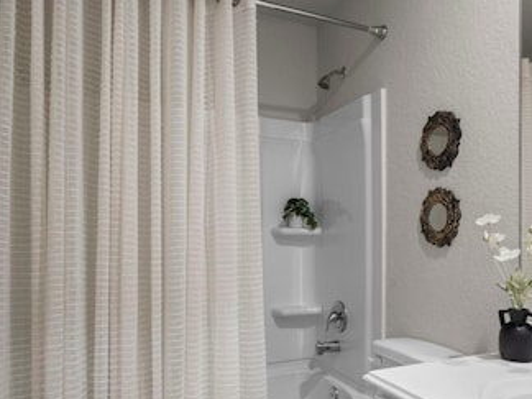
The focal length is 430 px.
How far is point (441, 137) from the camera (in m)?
1.726
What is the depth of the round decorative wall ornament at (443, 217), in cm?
173.1
